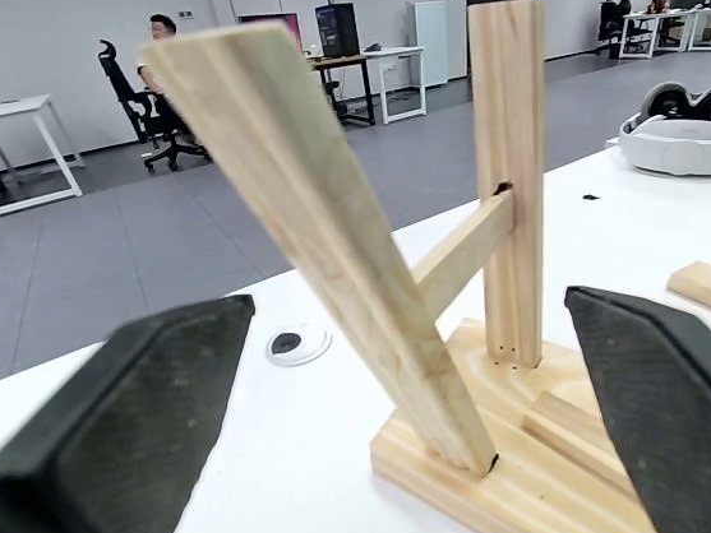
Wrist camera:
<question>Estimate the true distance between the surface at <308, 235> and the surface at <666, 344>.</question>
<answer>~8.1 centimetres.</answer>
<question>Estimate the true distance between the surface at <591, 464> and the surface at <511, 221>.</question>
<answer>~14.1 centimetres.</answer>
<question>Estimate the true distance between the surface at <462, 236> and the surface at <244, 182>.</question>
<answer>~11.1 centimetres.</answer>
